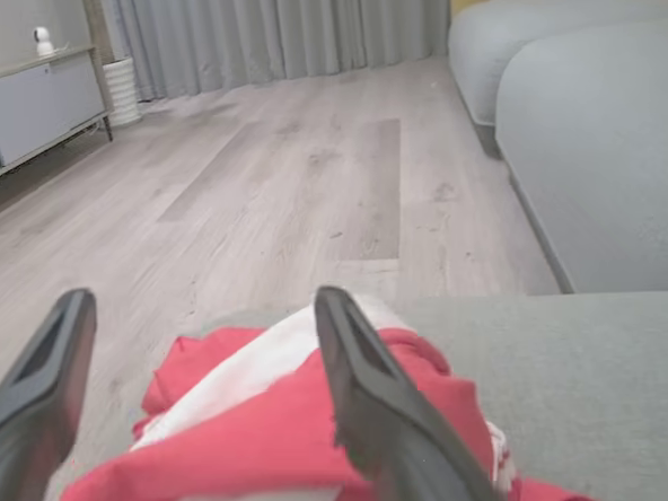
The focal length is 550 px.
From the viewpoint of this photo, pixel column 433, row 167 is 179 centimetres away.
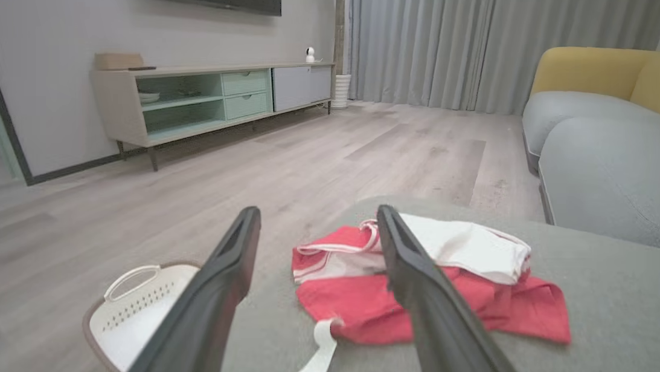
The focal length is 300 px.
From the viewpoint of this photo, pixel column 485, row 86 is 328 centimetres away.
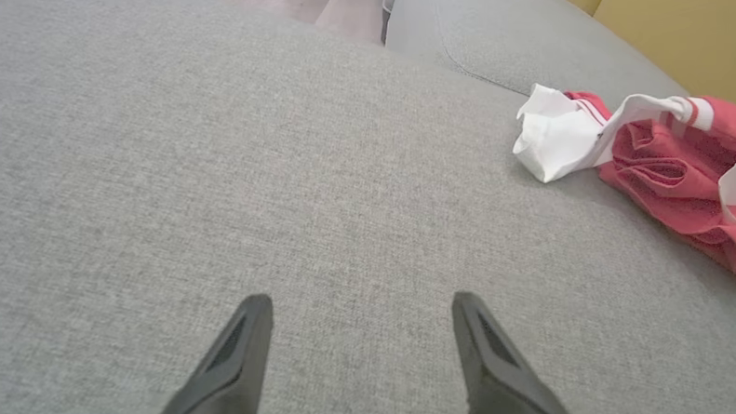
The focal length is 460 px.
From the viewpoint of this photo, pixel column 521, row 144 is 27 centimetres away.
